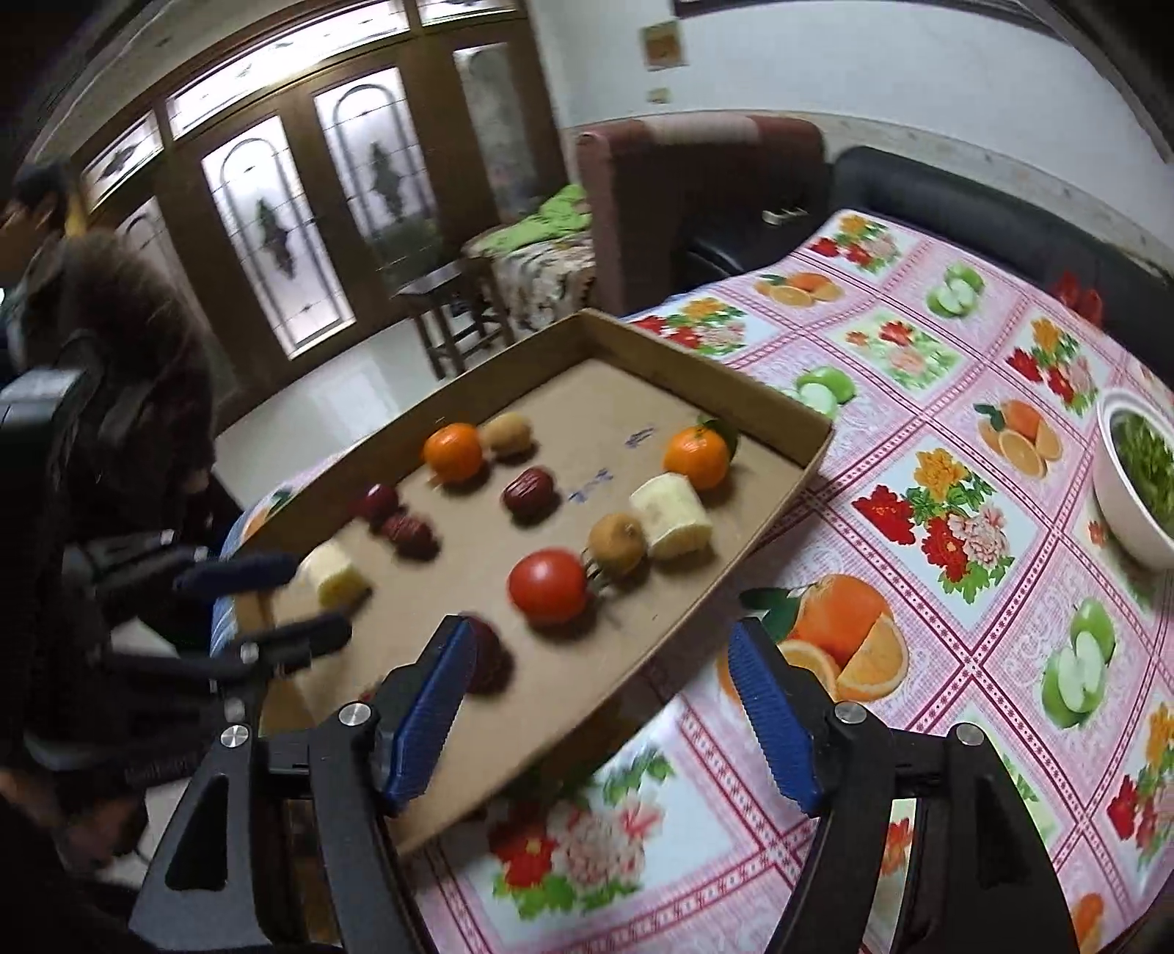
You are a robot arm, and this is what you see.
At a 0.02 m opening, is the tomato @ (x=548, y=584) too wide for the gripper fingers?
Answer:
Yep
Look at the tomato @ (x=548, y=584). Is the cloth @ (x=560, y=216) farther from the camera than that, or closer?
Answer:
farther
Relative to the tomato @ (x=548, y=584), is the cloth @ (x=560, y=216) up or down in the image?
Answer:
up
